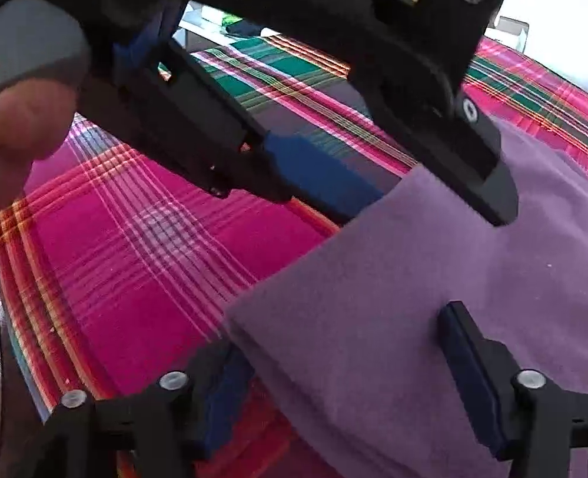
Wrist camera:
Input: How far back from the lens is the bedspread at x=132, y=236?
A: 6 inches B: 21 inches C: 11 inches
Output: A
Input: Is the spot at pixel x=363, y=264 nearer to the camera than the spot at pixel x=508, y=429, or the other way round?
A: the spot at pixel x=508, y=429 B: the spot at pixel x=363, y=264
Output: A
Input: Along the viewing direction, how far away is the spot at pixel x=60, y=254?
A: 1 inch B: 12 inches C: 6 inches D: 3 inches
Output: C
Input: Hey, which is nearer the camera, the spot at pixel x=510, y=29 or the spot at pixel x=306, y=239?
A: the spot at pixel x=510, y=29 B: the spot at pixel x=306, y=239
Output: B
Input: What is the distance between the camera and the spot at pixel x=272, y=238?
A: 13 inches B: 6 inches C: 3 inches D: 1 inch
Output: B
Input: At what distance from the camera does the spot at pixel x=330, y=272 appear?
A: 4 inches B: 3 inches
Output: A
